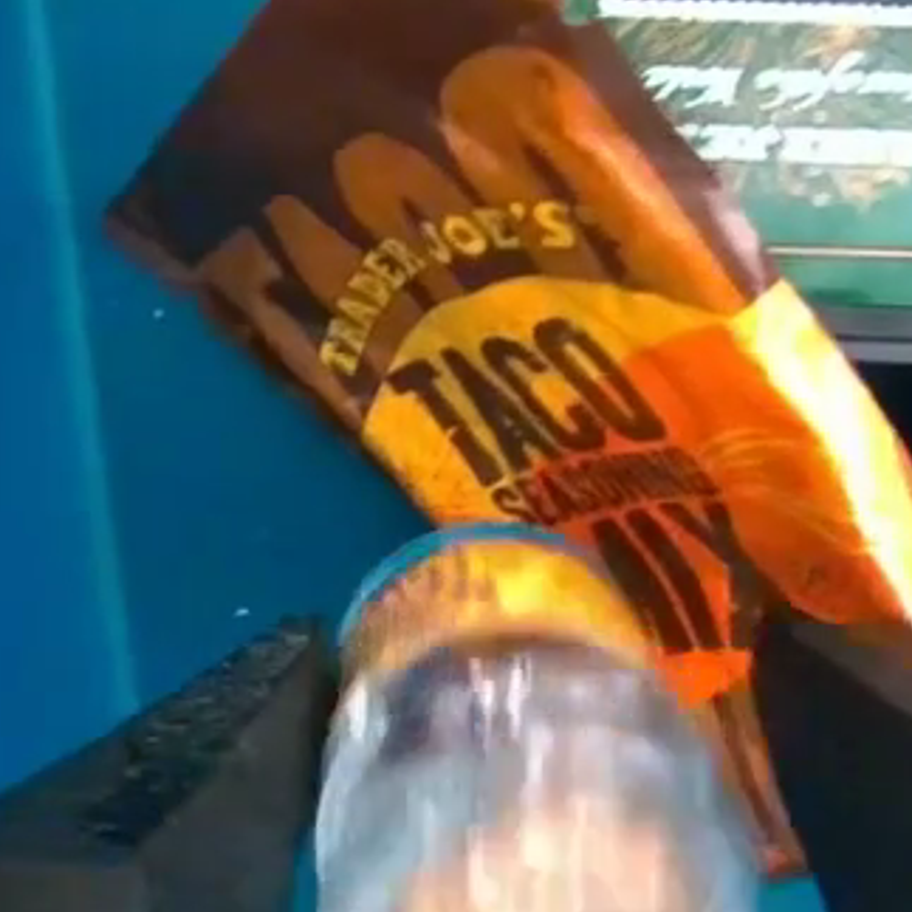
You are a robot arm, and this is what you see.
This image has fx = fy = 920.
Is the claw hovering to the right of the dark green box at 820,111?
no
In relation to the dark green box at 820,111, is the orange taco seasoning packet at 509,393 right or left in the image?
left
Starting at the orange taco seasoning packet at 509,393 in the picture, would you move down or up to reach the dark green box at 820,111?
up
